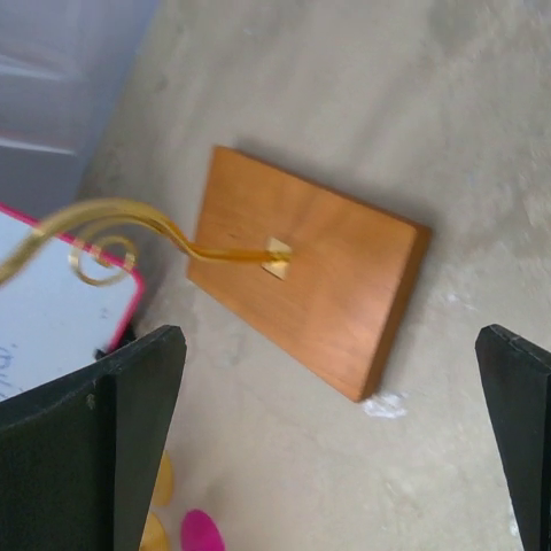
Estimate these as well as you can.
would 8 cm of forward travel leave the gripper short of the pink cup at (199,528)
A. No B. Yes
A.
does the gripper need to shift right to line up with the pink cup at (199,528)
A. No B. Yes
A.
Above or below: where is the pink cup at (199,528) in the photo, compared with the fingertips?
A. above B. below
B.
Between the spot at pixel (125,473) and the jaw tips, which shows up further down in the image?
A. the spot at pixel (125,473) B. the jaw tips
A.
